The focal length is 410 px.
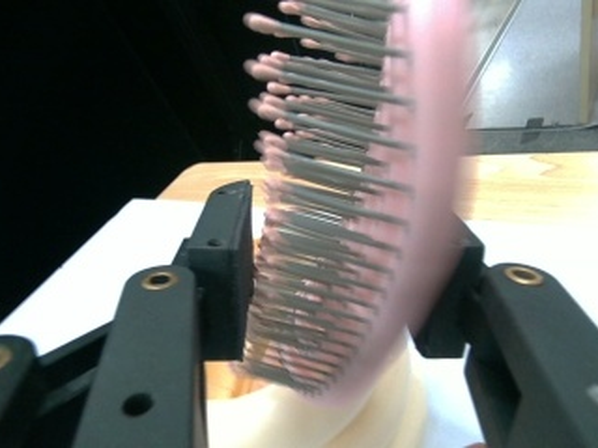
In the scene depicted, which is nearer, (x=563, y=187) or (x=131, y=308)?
(x=131, y=308)

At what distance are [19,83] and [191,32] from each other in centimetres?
45.8

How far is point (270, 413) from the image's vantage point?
127mm

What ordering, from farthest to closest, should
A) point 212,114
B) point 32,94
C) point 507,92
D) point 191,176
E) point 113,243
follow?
point 507,92, point 212,114, point 32,94, point 191,176, point 113,243

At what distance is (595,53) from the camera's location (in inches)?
50.05

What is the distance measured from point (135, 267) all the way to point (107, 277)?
35 mm

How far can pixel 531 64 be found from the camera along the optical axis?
1777mm

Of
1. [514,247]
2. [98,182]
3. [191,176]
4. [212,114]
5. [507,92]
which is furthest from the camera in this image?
[507,92]

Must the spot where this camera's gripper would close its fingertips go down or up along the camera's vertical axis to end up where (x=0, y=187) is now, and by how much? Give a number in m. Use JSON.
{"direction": "up", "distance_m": 0.095}

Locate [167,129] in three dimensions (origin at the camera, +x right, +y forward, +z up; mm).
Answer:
(-412, 1256, 295)

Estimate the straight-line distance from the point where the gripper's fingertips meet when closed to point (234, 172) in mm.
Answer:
419

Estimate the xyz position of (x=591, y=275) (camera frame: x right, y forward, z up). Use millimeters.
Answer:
(156, 220, -28)

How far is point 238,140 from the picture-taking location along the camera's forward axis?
4.544 feet

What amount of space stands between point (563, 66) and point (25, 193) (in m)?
1.963

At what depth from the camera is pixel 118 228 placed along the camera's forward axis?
486mm

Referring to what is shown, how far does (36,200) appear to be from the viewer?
1016 millimetres

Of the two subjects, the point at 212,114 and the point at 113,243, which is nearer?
the point at 113,243

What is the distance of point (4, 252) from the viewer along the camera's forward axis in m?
0.984

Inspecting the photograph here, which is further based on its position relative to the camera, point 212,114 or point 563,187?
point 212,114

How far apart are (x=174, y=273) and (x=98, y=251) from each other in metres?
0.441

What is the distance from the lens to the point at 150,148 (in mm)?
1222

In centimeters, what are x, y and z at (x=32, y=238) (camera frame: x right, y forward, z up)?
(-68.5, 102.1, -3.6)

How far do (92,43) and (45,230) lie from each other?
0.506m

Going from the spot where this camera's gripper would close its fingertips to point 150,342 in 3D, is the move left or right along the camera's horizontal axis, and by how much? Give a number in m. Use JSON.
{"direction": "left", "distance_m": 0.028}

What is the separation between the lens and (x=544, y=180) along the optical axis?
1.003 feet

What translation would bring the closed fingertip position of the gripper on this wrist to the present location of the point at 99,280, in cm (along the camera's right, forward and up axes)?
(-21.2, 30.1, -5.3)

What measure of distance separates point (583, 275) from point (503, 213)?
81mm
